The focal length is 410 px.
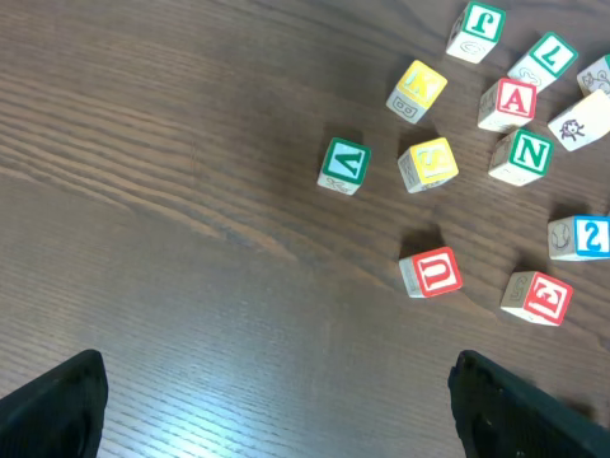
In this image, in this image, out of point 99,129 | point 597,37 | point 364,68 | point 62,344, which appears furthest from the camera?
point 597,37

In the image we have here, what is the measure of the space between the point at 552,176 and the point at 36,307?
0.421m

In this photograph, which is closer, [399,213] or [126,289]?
[126,289]

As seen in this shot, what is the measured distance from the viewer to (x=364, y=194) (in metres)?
0.334

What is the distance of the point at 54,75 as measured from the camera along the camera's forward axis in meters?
0.326

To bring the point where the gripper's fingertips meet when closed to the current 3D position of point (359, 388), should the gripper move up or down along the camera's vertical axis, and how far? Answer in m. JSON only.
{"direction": "down", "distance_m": 0.085}

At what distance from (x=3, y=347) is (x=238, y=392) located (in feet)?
0.588

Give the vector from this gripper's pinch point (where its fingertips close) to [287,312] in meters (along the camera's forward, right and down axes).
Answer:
(0.219, -0.006, 0.029)

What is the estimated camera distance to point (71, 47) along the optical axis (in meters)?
0.331

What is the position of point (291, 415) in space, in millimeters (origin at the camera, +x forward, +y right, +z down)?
(303, -10, 137)

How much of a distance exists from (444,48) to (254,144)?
0.599 ft

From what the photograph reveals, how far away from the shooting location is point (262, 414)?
30.1 cm

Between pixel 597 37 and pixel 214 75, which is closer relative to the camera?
pixel 214 75

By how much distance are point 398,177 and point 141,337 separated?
235 mm

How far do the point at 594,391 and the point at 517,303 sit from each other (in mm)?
96

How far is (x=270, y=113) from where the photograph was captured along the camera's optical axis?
33.7 cm

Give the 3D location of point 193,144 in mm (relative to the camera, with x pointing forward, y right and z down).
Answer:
(327, -90, -68)

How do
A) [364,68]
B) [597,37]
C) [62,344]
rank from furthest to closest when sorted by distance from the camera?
[597,37] > [364,68] > [62,344]

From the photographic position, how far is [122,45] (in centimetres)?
33.5

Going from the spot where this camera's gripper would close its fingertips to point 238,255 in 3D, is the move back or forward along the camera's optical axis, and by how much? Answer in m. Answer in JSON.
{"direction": "forward", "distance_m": 0.222}

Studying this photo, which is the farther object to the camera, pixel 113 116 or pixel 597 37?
pixel 597 37

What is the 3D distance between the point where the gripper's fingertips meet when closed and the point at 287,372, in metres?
0.224

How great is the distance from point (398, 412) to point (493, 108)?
24.0 centimetres

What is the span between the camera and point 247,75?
340 mm

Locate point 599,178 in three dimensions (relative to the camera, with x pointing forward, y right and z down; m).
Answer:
(0.353, 0.240, -0.041)

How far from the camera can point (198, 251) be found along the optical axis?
1.032ft

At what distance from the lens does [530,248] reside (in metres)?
0.339
